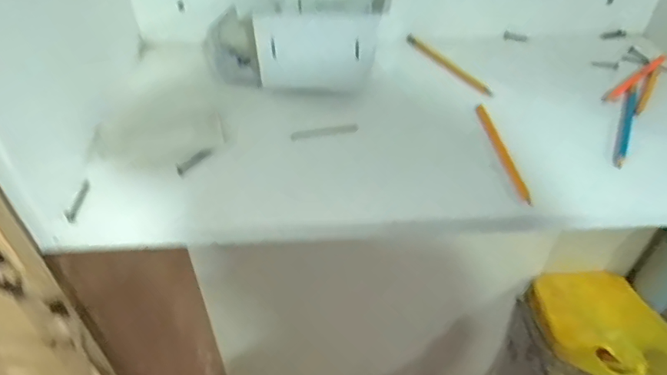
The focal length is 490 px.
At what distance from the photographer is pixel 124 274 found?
1.976 feet

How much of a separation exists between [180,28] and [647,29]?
1.981ft

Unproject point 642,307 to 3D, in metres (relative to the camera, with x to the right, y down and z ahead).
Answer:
(0.613, 0.239, 0.971)

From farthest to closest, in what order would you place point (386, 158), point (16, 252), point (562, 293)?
point (562, 293) > point (386, 158) > point (16, 252)

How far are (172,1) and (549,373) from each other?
935 millimetres

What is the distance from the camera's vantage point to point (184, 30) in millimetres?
625

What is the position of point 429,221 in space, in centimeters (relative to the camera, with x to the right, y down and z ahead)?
(12.4, 4.4, 63.1)

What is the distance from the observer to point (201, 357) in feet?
3.391

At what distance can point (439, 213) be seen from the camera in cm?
61.5

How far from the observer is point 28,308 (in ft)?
1.235

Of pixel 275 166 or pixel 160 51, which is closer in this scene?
pixel 160 51

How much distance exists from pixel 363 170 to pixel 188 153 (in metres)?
0.239

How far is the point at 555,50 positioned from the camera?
0.613 m

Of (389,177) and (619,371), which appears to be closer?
(389,177)

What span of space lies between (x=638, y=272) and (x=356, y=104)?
30.08 inches

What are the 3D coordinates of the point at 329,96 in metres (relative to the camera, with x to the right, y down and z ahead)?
(-0.005, -0.104, 0.566)

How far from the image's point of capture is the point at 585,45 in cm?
61.6

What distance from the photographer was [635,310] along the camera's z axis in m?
0.963

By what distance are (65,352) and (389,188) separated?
0.393 meters

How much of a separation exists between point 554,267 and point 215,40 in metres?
0.855

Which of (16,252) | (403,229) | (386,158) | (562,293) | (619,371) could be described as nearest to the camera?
(16,252)

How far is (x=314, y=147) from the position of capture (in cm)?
62.7

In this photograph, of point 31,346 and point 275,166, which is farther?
point 275,166
